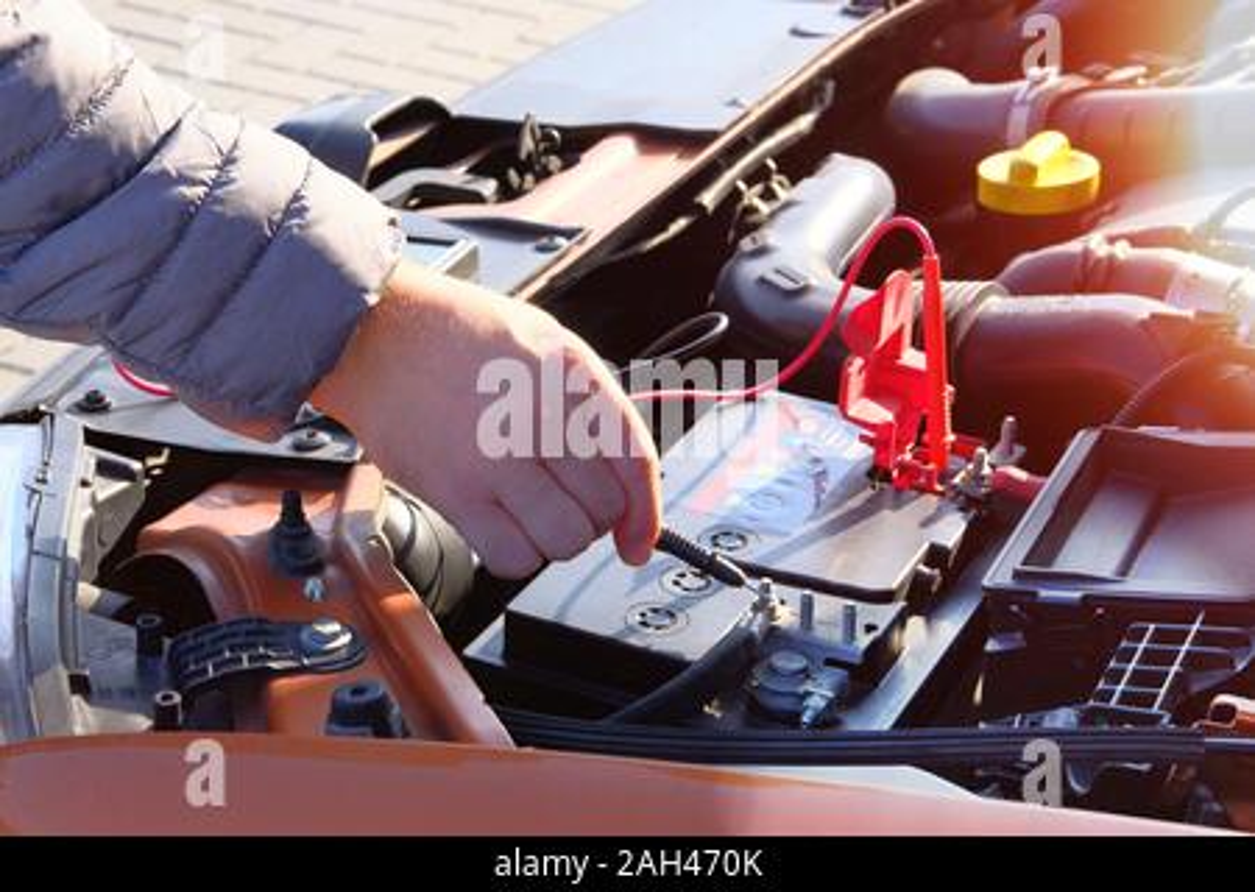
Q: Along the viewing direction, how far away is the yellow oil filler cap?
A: Maybe 175 centimetres.
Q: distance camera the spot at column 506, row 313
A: The spot at column 506, row 313 sits about 125 centimetres away.
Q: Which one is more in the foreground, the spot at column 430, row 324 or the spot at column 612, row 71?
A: The spot at column 430, row 324, it seems.
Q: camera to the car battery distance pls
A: About 141 centimetres.
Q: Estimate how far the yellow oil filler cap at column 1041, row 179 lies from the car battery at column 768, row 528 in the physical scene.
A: approx 43 centimetres
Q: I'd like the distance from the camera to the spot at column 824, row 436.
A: Close to 149 centimetres.
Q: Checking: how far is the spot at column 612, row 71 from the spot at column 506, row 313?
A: Roughly 70 centimetres.
